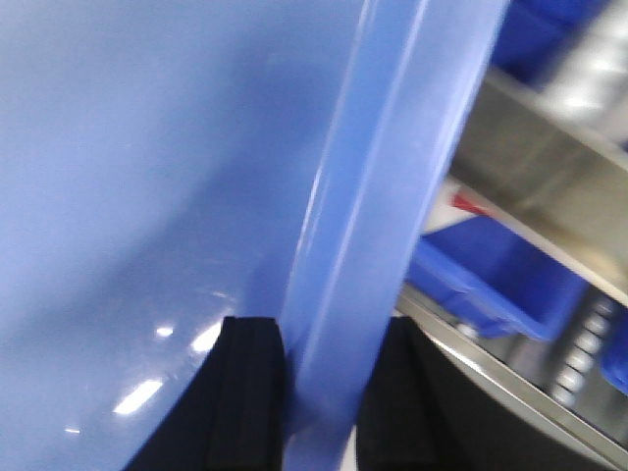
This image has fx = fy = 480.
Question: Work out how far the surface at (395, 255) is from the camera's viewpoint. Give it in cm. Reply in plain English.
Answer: In this image, the depth of the surface at (395, 255) is roughly 9.3 cm.

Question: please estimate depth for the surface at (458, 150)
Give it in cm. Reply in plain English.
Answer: The estimated depth of the surface at (458, 150) from the camera is 26.8 cm.

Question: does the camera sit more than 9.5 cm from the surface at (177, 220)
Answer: yep

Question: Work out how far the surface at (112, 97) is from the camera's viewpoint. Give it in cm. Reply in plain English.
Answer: The estimated depth of the surface at (112, 97) from the camera is 17.2 cm.

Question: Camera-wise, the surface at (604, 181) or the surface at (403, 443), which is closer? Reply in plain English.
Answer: The surface at (604, 181) and the surface at (403, 443) differ in depth, and the closer of them is the surface at (403, 443).

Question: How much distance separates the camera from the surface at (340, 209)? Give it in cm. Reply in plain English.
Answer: The distance between the camera and the surface at (340, 209) comes out to 9.5 cm.

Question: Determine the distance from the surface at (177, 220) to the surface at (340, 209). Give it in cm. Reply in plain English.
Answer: The real-world distance between the surface at (177, 220) and the surface at (340, 209) is approximately 9.4 cm.

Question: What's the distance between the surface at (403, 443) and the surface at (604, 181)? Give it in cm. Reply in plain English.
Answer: The segment joining the surface at (403, 443) and the surface at (604, 181) has a length of 21.9 cm.

